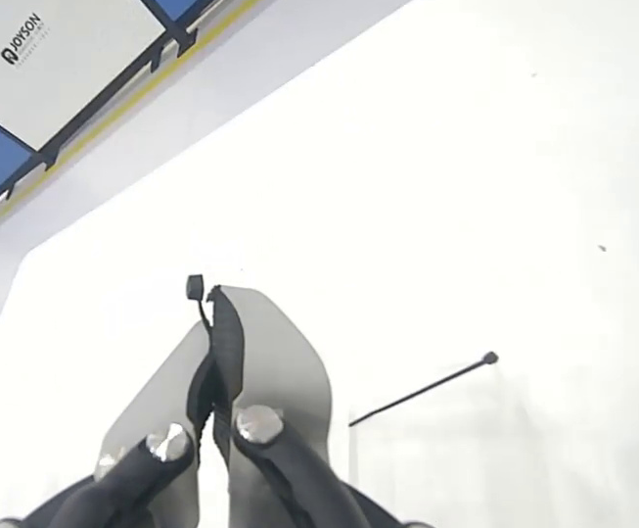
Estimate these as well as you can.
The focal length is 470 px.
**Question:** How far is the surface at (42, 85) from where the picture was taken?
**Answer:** 2.466 meters.

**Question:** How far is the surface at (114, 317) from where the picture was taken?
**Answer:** 0.466 meters.

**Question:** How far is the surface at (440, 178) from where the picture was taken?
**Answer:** 0.338 meters.

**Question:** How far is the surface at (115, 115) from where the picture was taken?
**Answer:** 2.470 meters.

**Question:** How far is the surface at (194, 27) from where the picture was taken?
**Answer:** 2.360 meters.

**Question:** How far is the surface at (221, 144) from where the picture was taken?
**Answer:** 0.509 meters.

